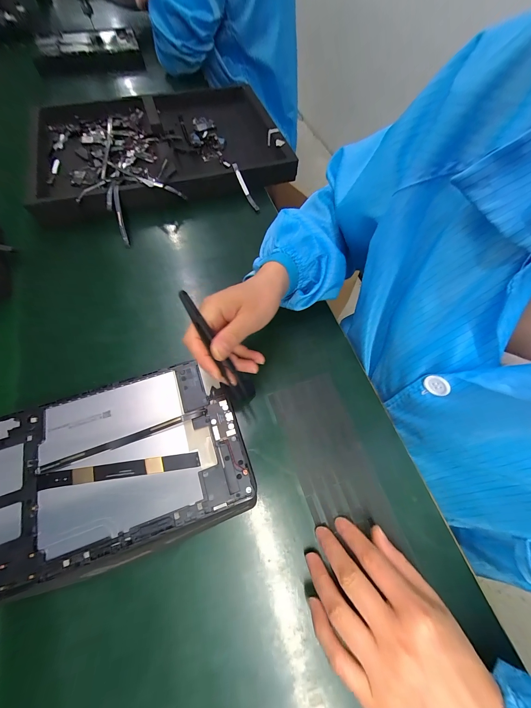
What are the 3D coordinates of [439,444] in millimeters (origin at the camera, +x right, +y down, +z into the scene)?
(161, 84, 240)

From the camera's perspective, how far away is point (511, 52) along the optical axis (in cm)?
16.2

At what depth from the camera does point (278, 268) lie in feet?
0.93

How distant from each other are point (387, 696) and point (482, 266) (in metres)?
0.29

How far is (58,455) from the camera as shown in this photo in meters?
0.24

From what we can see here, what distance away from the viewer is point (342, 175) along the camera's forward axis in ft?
0.99

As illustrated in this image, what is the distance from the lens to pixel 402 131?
229mm

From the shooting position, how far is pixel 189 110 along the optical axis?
0.54 meters

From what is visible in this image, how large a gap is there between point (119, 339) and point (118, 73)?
0.84 metres

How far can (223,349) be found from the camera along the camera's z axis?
21.9cm

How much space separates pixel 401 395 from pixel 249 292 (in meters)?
0.19

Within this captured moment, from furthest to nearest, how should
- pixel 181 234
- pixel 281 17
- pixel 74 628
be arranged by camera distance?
pixel 281 17 → pixel 181 234 → pixel 74 628

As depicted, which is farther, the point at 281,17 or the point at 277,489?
the point at 281,17

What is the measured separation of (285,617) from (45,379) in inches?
13.60

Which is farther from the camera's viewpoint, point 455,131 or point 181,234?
point 181,234

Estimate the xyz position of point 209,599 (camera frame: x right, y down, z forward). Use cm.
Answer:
(-4.9, 21.5, 22.7)

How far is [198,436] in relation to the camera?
25.7cm

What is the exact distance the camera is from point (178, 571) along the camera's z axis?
232 millimetres

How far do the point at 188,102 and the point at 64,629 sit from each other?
32.22 inches

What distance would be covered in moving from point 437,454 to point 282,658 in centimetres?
21.7

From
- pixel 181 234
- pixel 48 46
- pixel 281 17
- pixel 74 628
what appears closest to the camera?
pixel 74 628

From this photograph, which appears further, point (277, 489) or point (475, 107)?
point (277, 489)

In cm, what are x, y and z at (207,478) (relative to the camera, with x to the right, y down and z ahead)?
(-5.5, 11.7, 24.3)
